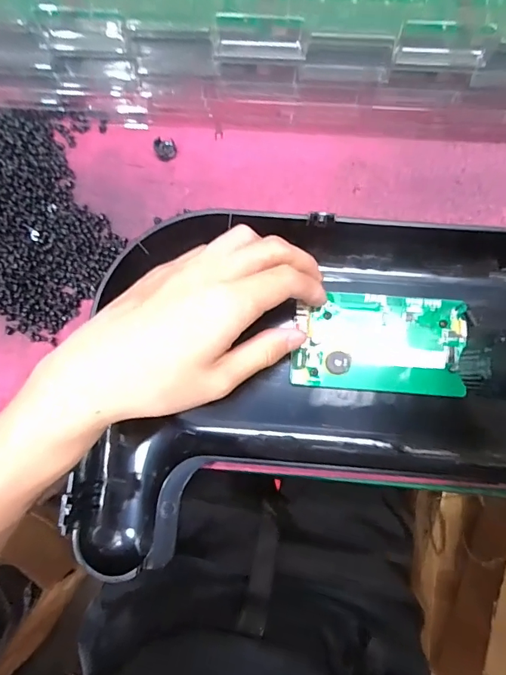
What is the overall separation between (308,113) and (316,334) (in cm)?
15.2

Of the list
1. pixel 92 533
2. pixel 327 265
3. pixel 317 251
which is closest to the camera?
pixel 92 533

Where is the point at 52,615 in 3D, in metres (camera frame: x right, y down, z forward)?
(-0.391, 0.540, 0.868)

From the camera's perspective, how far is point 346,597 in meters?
0.429

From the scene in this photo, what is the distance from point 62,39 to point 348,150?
18.6 cm

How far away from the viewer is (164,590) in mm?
437

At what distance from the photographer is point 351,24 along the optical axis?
0.259 meters

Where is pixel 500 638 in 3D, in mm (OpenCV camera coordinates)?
(236, 287, 425)

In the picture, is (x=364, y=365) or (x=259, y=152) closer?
(x=364, y=365)

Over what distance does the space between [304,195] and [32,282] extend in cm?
18.8

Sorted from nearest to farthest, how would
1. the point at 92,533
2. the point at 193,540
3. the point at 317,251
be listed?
the point at 92,533
the point at 317,251
the point at 193,540

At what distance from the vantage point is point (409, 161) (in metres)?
0.304

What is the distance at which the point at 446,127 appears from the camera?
30.2 cm

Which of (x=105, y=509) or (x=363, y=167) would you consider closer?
(x=105, y=509)

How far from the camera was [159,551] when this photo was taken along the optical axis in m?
0.253

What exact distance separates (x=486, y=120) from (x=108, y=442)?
0.322 meters

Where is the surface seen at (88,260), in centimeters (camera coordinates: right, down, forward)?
(-10.8, -5.1, 29.2)

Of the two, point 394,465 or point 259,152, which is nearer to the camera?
point 394,465

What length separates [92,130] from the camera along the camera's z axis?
1.022ft

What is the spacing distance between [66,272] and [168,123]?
0.403 feet

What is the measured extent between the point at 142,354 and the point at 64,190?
0.157m

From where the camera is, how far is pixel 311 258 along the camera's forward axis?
0.871 feet

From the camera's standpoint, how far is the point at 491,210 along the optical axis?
29.9 cm
